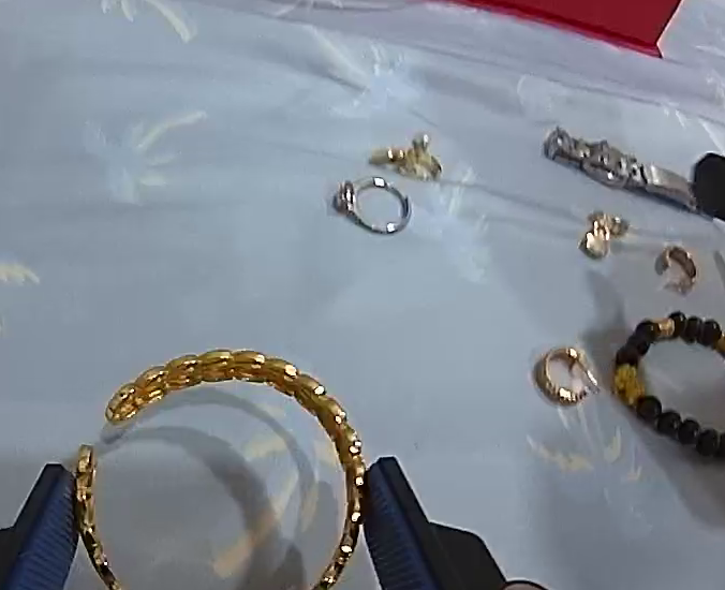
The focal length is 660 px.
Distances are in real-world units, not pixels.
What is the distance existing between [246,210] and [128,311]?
0.052 meters

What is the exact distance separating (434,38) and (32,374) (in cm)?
24.1

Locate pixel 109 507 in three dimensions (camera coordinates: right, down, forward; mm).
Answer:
(-56, 49, 137)

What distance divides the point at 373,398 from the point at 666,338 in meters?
0.110

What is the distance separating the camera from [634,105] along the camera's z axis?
0.292 meters

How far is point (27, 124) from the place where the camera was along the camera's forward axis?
0.681 feet

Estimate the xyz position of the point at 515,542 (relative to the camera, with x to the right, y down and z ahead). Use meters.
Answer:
(0.041, 0.061, 0.155)

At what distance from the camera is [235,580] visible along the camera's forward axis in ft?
0.440

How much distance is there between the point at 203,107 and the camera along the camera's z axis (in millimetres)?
229

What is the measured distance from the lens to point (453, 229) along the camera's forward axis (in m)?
0.218

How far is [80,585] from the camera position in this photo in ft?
0.407

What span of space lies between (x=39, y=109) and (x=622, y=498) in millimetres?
232

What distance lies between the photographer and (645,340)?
0.663 feet

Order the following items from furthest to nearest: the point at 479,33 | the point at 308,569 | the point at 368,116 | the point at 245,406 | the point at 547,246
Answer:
the point at 479,33, the point at 368,116, the point at 547,246, the point at 245,406, the point at 308,569

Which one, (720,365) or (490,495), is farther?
(720,365)

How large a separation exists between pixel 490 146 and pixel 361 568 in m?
0.168

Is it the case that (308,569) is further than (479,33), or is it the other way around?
(479,33)

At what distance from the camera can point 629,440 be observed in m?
0.182

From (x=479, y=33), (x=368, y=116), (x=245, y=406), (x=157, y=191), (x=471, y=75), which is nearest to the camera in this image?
(x=245, y=406)

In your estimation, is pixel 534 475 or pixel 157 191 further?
pixel 157 191

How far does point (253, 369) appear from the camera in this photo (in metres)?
0.133

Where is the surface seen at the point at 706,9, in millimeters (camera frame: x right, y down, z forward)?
(294, -226, 454)

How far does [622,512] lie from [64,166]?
20.2 centimetres
